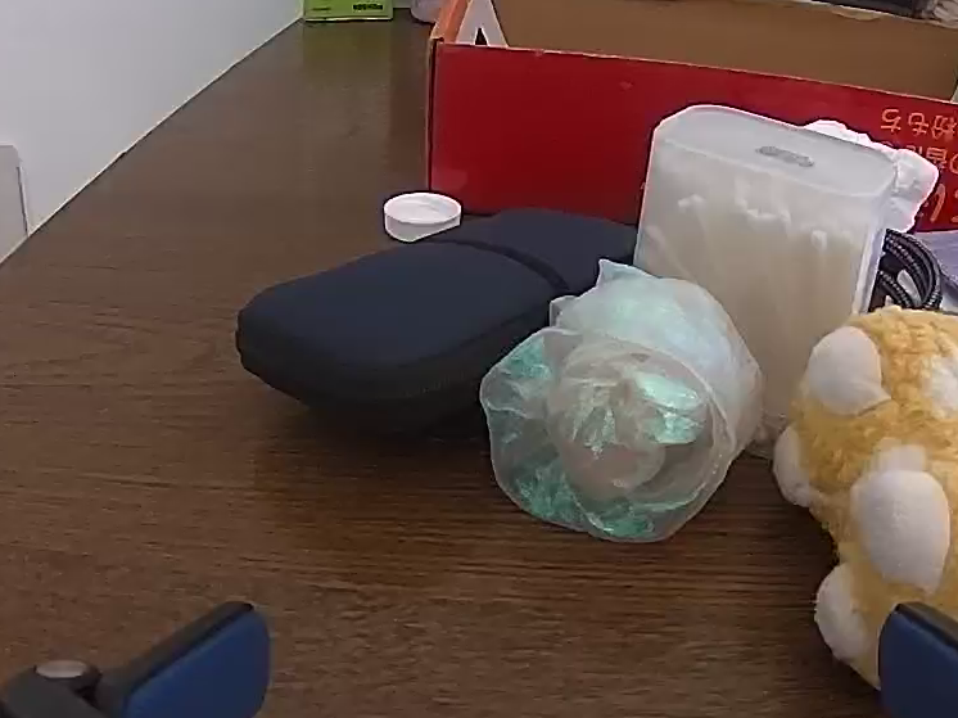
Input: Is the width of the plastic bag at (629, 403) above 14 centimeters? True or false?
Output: false
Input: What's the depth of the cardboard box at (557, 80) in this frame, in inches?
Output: 14.1
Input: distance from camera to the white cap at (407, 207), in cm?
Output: 36.8
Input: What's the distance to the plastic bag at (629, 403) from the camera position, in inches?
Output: 8.1
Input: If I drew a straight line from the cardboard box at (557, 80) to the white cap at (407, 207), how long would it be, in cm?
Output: 7.7
